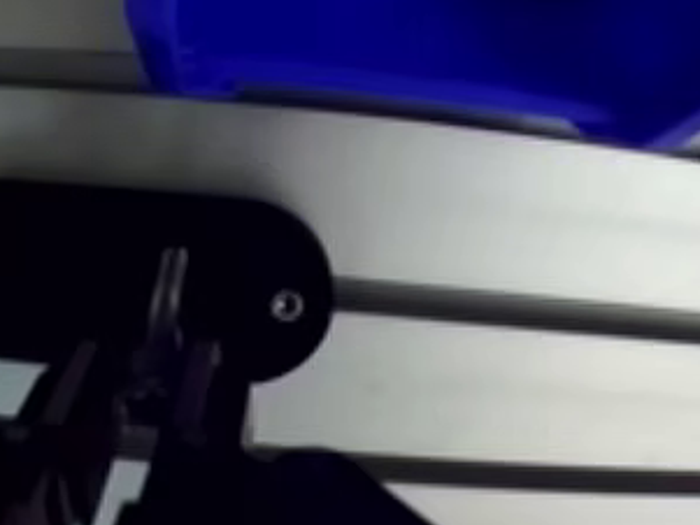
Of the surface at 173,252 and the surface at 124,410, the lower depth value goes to the surface at 124,410.
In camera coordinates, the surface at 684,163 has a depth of 8.5 in.
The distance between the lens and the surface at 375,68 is 6.7 in.
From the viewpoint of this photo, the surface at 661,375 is 9.2 in away.
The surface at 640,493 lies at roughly 9.8 in from the camera.
